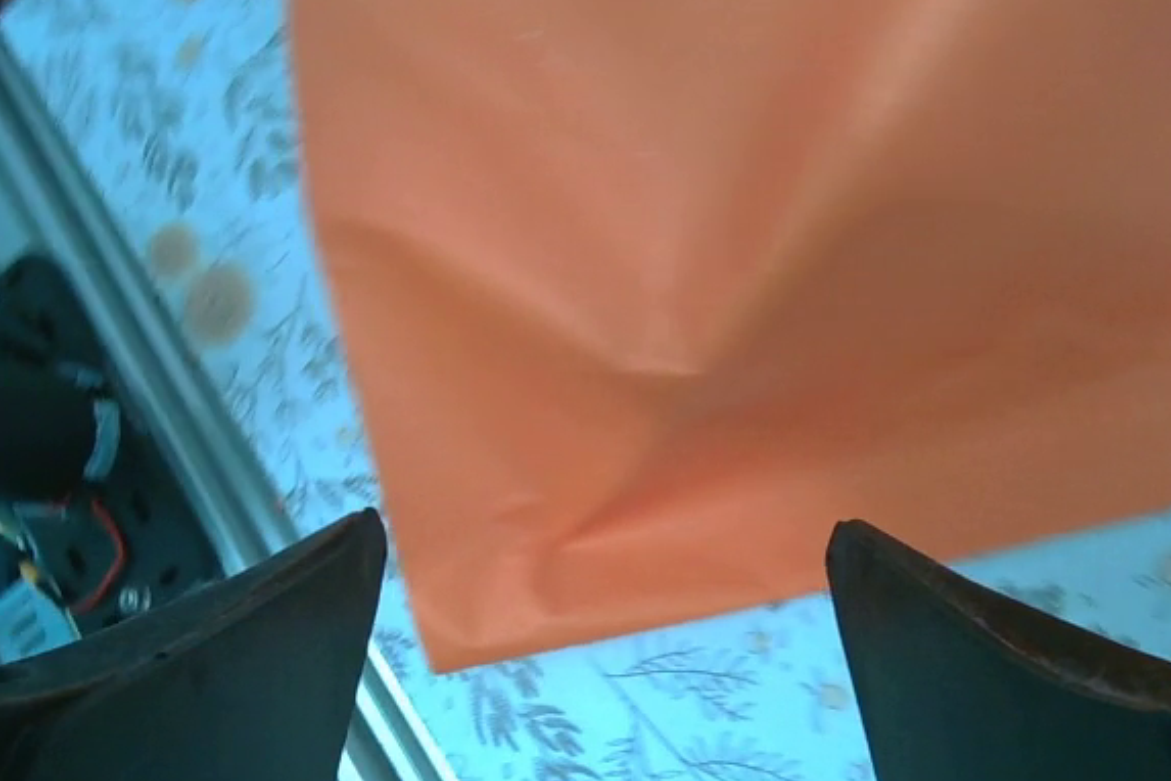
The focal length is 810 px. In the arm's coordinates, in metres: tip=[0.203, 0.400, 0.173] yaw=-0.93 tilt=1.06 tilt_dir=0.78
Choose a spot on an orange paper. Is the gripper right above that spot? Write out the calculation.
Orange paper: at (671, 168)
Going straight down, the gripper lands at: (709, 556)
Offset right in the picture: about 0.004 m
Offset up in the picture: about 0.101 m
Picture right, in the arm's axes = (cos(yaw), sin(yaw)) = (cos(-0.93), sin(-0.93)) = (0.598, -0.802)
Picture up, in the arm's axes = (-sin(yaw), cos(yaw)) = (0.802, 0.598)
Move = offset right * picture right + offset up * picture up = 0.004 * (0.598, -0.802) + 0.101 * (0.802, 0.598) = (0.083, 0.057) m
Goal = tip + move = (0.203, 0.400) + (0.083, 0.057) = (0.286, 0.457) m
Distance to move = sqrt(0.083^2 + 0.057^2) = 0.101 m
Lined up (within 0.02 m)? 0.101 >= 0.02, so no
